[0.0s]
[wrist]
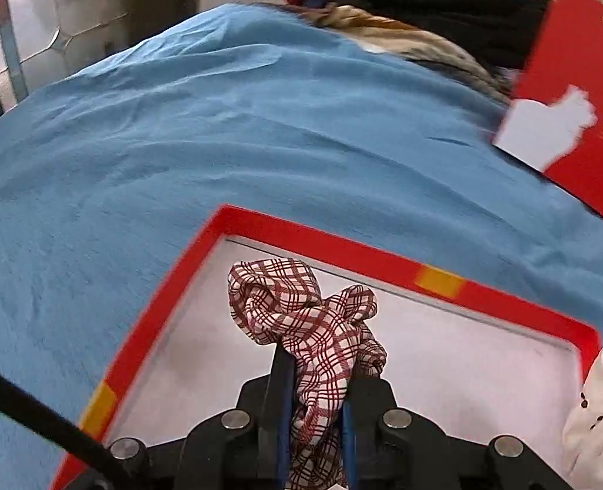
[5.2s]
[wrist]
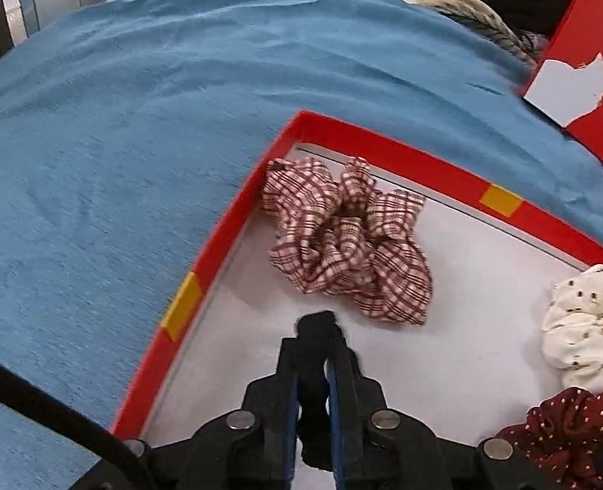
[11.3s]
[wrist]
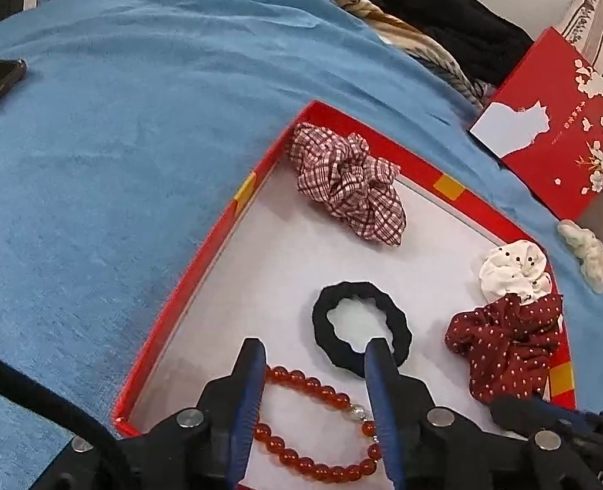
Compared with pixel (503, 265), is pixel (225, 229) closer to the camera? Yep
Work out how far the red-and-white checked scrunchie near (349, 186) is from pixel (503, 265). 5.8 in
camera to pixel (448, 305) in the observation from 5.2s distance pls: 6.8 in
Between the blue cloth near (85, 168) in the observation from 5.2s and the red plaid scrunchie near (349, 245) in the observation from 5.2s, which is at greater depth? The blue cloth
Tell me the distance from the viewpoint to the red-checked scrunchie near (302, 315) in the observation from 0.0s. 4.2 in
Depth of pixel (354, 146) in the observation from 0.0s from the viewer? 12.2 in
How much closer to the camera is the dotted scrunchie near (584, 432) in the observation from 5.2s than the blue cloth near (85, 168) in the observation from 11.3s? 3.1 in
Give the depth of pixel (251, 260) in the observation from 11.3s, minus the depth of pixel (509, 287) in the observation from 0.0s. -1.5 in
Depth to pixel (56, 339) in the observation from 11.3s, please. 4.9 in
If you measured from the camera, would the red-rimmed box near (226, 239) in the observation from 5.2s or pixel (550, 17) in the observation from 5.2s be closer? The red-rimmed box near (226, 239) in the observation from 5.2s
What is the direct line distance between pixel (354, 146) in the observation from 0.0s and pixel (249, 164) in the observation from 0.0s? 3.8 in
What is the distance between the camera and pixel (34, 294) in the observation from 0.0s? 7.1 in
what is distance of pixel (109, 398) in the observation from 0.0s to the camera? 5.3 in
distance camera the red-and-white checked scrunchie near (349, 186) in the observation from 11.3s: 8.0 in
